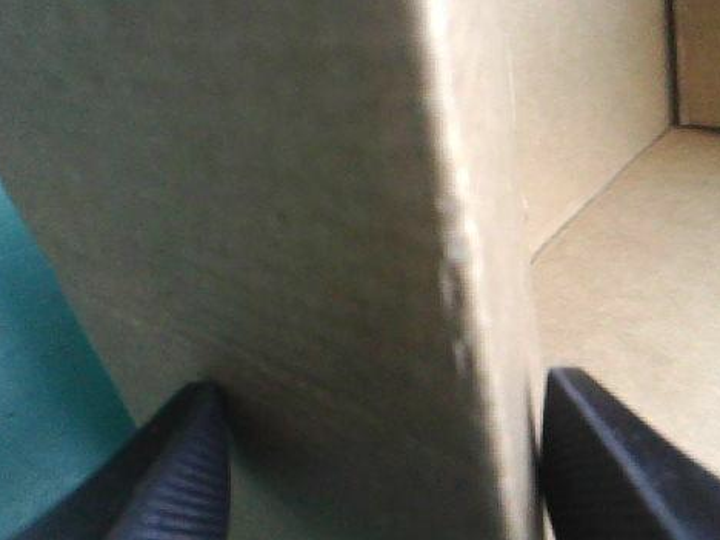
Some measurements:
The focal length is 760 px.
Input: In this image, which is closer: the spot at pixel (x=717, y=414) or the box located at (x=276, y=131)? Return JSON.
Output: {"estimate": "box located at (x=276, y=131)"}
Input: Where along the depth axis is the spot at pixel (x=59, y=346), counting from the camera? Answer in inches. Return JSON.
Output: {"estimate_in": 11.0}
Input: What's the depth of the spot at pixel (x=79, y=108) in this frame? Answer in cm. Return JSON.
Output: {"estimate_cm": 10.6}
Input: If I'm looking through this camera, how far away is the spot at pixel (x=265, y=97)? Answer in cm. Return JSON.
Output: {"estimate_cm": 7.3}
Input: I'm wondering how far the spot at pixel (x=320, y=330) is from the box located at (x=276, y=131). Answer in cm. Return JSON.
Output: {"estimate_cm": 2.6}
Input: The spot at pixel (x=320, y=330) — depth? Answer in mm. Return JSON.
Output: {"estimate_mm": 91}
